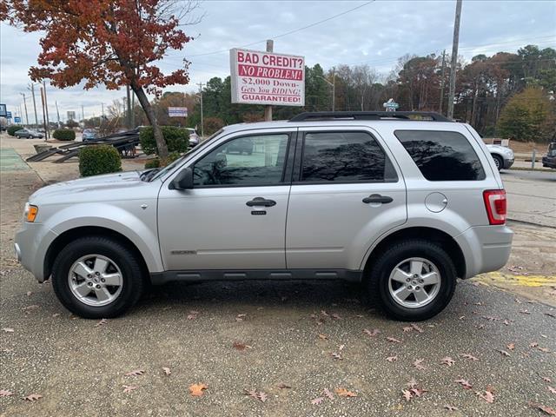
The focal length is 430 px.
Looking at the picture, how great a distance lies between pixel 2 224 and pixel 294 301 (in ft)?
20.0

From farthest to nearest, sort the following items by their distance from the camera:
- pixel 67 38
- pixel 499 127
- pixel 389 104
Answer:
pixel 499 127 > pixel 389 104 > pixel 67 38

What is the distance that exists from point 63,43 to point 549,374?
1179cm

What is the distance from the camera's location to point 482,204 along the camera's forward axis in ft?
12.1

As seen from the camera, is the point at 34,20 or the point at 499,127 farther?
the point at 499,127

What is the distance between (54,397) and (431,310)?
3.04 m

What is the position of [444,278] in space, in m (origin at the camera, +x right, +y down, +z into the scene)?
(1.47, 0.62, 3.78)

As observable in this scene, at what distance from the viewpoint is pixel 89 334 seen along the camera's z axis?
3.63 m

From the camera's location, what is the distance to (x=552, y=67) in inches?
2955

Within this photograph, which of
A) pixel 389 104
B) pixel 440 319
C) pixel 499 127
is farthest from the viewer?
pixel 499 127

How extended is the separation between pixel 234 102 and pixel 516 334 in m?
8.79

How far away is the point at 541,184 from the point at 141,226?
14.6 metres

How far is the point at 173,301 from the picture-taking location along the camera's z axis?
4367 millimetres

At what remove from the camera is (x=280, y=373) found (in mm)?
3082

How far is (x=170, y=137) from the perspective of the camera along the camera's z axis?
20000 mm

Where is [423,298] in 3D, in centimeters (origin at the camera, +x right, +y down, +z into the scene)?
(131, 81, 385)

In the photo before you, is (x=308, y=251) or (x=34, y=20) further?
(x=34, y=20)

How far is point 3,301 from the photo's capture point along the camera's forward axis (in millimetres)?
4285

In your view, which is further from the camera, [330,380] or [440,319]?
[440,319]

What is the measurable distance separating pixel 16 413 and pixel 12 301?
1982 mm

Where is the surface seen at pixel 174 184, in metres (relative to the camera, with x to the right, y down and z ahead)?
(-0.89, -0.21, 3.69)

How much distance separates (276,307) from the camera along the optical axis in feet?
13.8

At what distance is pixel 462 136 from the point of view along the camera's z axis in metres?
3.84
